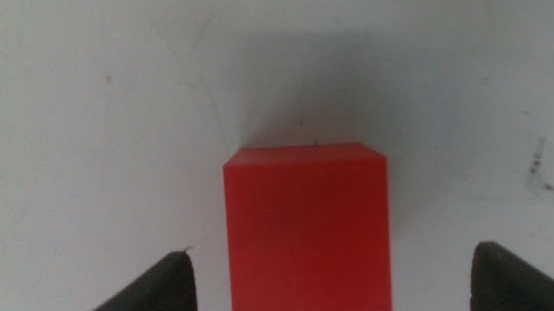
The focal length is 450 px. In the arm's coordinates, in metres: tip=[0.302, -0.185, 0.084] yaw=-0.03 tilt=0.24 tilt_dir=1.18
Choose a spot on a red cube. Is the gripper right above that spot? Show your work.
Red cube: at (305, 234)
Spot straight below the gripper: (334, 258)
Gap right in the image ≈ -0.008 m
Gap up in the image ≈ 0.008 m
Image right, in the arm's axes = (cos(yaw), sin(yaw)) = (cos(-0.03), sin(-0.03)) = (1.000, -0.030)
Image up, in the arm's axes = (-sin(yaw), cos(yaw)) = (0.030, 1.000)
Move = gap right × image right + gap up × image up = -0.008 × (1.000, -0.030) + 0.008 × (0.030, 1.000) = (-0.008, 0.008) m
Goal = tip + move = (0.302, -0.185) + (-0.008, 0.008) = (0.294, -0.177) m
Length of the move = √((-0.008)² + 0.008²) = 0.011 m
Lined up (within 0.02 m)? 0.011 < 0.02, so yes
